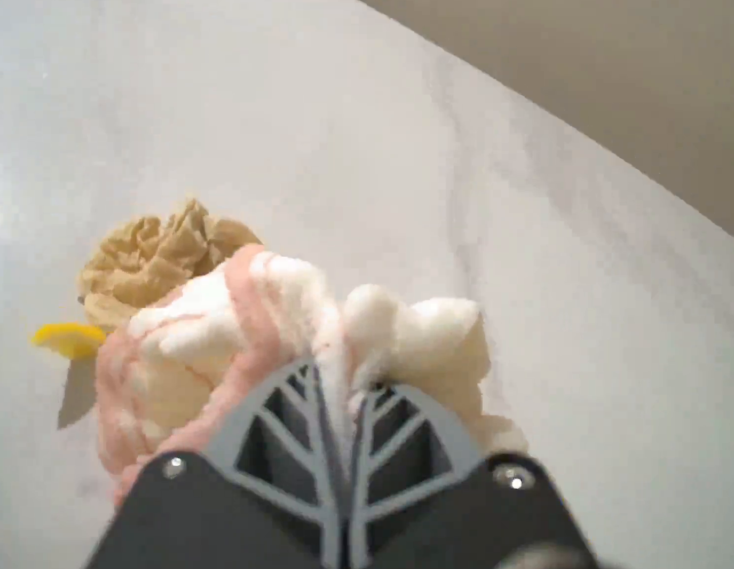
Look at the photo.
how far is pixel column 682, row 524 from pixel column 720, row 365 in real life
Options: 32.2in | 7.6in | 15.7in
7.6in
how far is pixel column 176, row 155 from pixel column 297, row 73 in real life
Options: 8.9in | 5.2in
8.9in
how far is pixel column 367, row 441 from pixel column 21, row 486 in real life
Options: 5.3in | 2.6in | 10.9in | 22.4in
5.3in
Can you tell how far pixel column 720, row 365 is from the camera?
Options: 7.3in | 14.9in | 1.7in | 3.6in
14.9in
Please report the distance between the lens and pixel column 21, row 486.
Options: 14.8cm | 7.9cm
14.8cm
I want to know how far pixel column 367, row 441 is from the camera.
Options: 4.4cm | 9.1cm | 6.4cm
9.1cm
